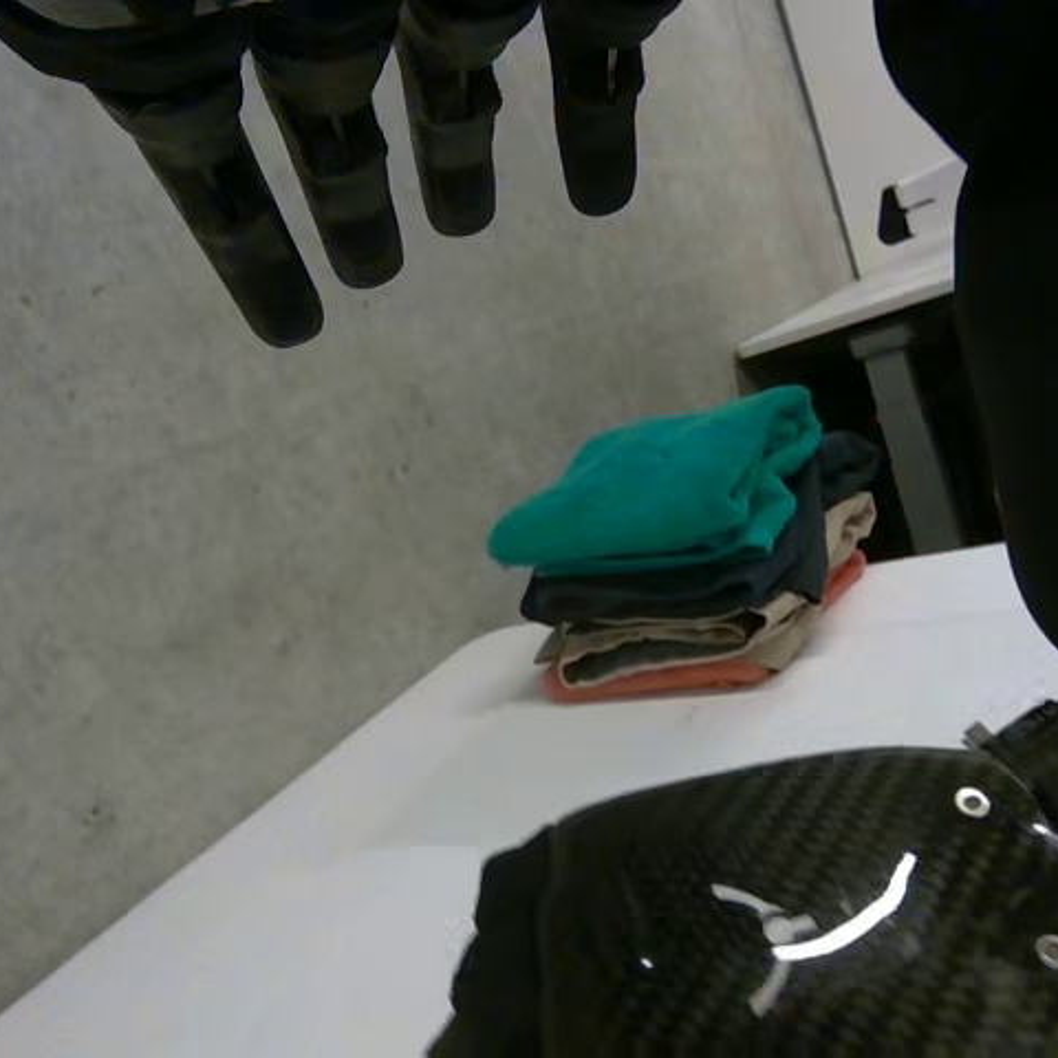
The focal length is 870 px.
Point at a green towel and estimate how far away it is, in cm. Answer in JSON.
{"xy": [682, 490], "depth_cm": 57.0}
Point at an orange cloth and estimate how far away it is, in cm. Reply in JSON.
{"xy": [726, 673], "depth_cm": 61.0}
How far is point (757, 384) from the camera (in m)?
1.845
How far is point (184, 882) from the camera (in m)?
0.648
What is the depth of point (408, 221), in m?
1.023
